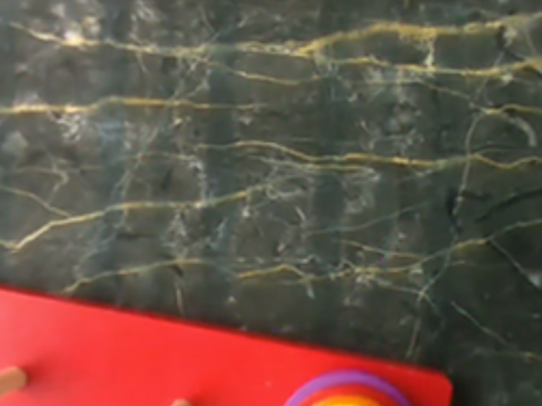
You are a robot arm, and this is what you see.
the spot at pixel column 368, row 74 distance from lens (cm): 34
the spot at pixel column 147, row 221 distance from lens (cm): 35
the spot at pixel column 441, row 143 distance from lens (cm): 34
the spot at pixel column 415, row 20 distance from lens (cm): 34
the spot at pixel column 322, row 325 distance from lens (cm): 34
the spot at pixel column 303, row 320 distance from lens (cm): 35
